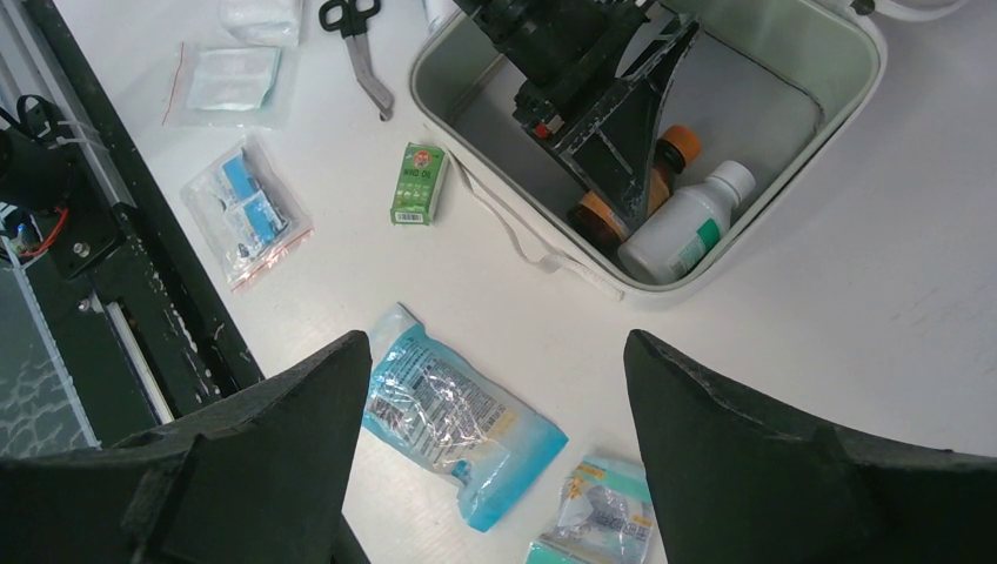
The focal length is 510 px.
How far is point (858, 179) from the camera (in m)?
0.364
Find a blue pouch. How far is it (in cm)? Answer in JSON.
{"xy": [459, 416], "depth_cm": 37.4}
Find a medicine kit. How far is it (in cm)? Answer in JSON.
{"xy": [765, 118], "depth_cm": 38.0}
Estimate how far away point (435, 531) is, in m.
0.375
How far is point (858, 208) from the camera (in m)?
0.361
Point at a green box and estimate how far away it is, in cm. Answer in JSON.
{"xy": [417, 181], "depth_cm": 41.2}
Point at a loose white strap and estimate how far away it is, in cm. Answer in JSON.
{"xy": [519, 241], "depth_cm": 40.5}
